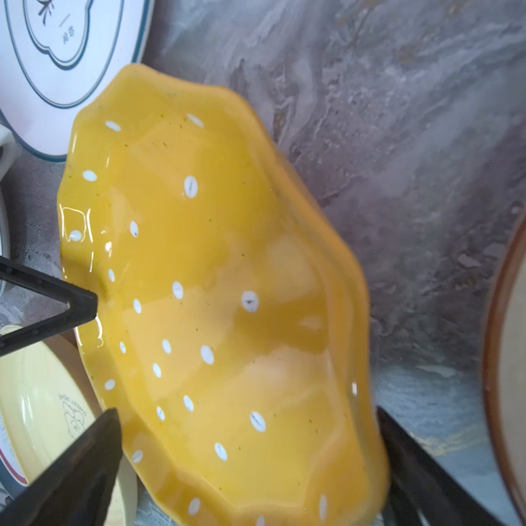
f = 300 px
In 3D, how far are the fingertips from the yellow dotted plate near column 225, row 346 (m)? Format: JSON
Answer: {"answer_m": 0.050}
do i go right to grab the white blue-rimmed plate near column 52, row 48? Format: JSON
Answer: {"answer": false}
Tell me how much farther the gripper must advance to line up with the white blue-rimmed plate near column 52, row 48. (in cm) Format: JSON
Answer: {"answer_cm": 15.3}
